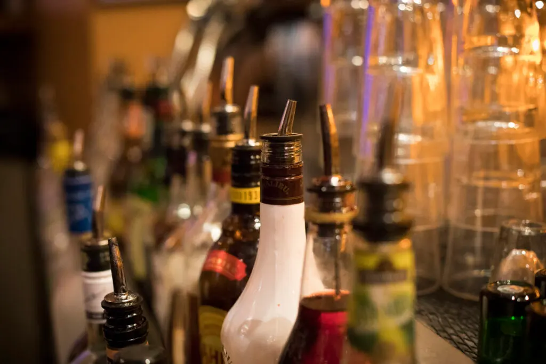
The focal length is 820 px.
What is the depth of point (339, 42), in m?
1.000
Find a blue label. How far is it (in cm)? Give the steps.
Location: (78, 202)
Opposite edges: (77, 176), (80, 233)
Span in the image = √((80 - 77)² + (233 - 176)²) = 57 px
Actual span ≈ 6.9 cm
Depth = focal length × actual span / span in the image = 820 × 6.9 / 57 = 99.3 cm
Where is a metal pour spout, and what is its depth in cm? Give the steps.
Location: (390, 129)
Opposite edges: (381, 169), (397, 82)
Span in the image = √((397 - 381)² + (169 - 82)²) = 88 px
Actual span ≈ 5.4 cm
Depth = focal length × actual span / span in the image = 820 × 5.4 / 88 = 50.3 cm
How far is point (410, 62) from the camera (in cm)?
80.9
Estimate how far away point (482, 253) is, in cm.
81.6
